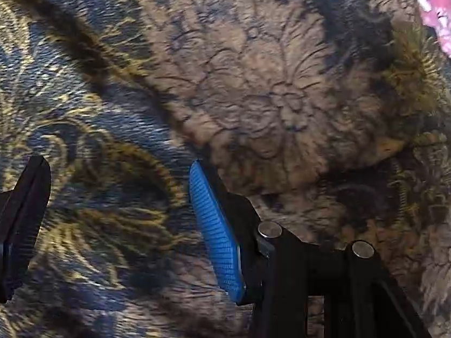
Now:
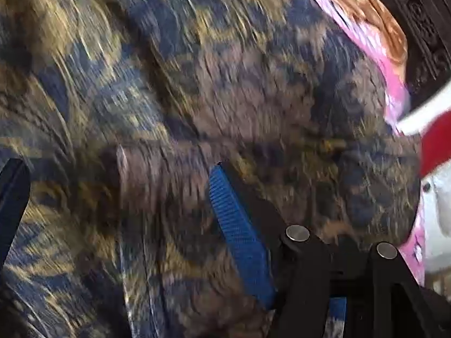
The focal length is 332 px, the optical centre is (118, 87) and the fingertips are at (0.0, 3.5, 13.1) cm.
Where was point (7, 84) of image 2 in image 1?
out of view
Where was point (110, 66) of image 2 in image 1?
[25, 52]
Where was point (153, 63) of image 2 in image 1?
[78, 36]
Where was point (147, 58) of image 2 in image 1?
[66, 32]
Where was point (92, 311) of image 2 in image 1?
[42, 313]
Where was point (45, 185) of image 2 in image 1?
out of view
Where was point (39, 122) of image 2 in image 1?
out of view
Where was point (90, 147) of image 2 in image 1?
[16, 134]
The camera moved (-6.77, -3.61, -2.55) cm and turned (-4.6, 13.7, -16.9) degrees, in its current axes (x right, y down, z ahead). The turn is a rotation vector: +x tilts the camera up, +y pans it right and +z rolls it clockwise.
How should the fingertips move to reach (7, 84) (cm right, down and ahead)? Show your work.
In image 1: out of view, so can't triangulate
Depth by eye ≈ 14.1 cm
Right of the camera ≈ -4.9 cm
Down from the camera ≈ -0.1 cm
From the fingertips = (right, down, depth) − fingertips = (-4.9, -0.1, 14.1) − (0.0, 3.5, 13.1) = (-4.9, -3.6, 1.0) cm
Would the fingertips close on that exact spot? no
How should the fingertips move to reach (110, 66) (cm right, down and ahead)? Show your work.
In image 1: (25, 52)
Lens distortion: small
Without the rotation = (25, 52) rotated by (4.6, -13.7, 16.9) degrees = (-49, -21)
Parallax in x = -49 − 110 = -159 px
Pixels from centre = -49 − 118 = -167 px
Depth = (focal length × move right − pixels from centre × move ahead) ÷ parallax = (332 × (-6.77) − (-167) × (-2.55)) ÷ (-159) = (-2247.64 − 425.85) ÷ (-159) = -2673.49 ÷ (-159) = 16.8 cm
Right of the camera = (x − centre x) × depth ÷ focal length = (110 − 118) × 16.8 ÷ 332 = -0.4 cm
Down from the camera = (y − centre y) × depth ÷ focal length = (66 − 87) × 16.8 ÷ 332 = -1.1 cm
From the fingertips = (right, down, depth) − fingertips = (-0.4, -1.1, 16.8) − (0.0, 3.5, 13.1) = (-0.4, -4.6, 3.7) cm
Would the fingertips close on that exact spot? no
